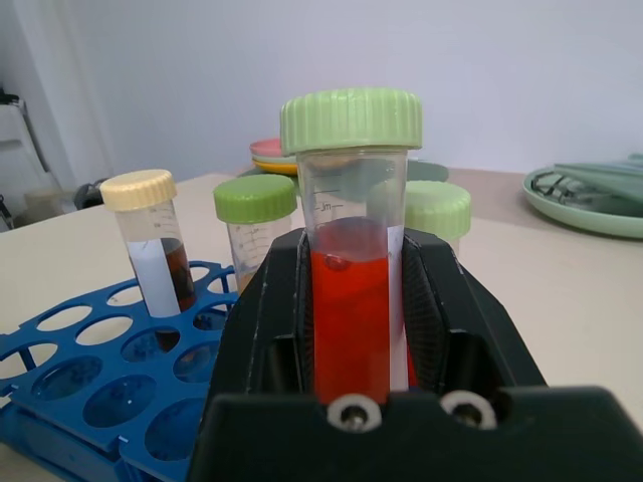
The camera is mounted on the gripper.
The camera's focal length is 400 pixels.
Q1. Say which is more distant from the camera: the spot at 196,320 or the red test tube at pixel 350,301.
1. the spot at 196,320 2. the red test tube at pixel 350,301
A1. 1

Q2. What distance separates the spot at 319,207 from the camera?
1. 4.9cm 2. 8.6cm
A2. 2

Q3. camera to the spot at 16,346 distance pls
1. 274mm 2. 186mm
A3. 2

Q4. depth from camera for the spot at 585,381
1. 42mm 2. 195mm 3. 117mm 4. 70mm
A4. 2

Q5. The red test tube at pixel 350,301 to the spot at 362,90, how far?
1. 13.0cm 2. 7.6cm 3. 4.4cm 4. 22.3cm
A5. 3

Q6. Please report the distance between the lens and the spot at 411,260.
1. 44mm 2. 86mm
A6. 2

